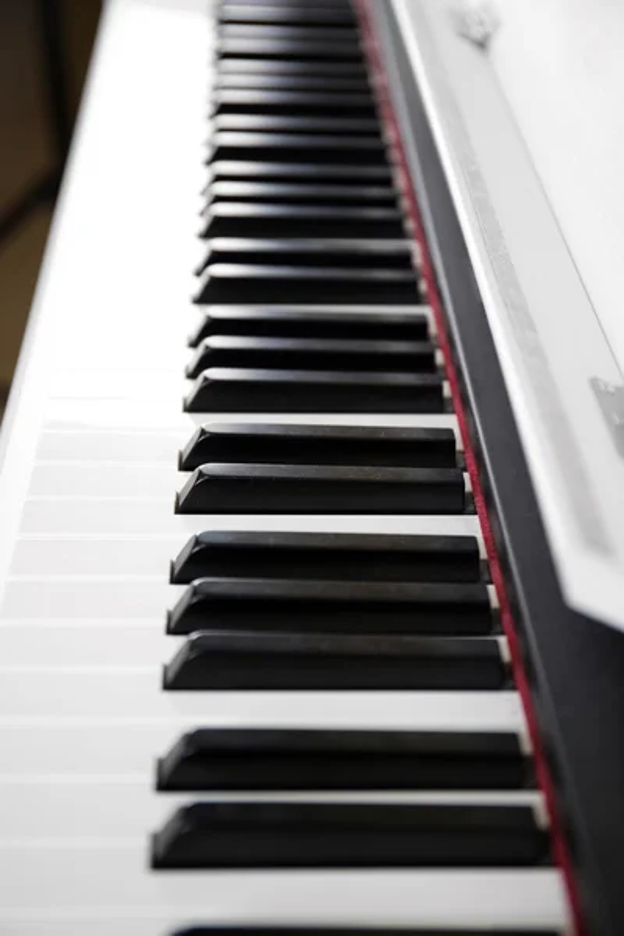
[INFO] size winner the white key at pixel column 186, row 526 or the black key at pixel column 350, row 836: white key
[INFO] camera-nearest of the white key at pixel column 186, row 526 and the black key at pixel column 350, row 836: black key
